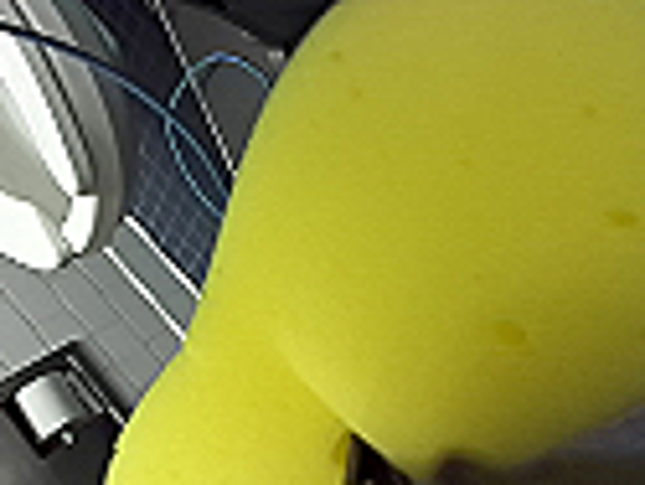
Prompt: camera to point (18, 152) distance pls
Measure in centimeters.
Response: 64.5 centimeters

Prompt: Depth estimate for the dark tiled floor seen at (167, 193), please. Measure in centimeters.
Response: 97.3 centimeters

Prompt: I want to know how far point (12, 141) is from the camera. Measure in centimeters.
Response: 65.0 centimeters

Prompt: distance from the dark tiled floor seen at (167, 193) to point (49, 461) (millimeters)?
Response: 555 millimeters

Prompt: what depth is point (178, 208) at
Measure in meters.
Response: 0.978 meters

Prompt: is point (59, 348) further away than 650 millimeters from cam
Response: Yes

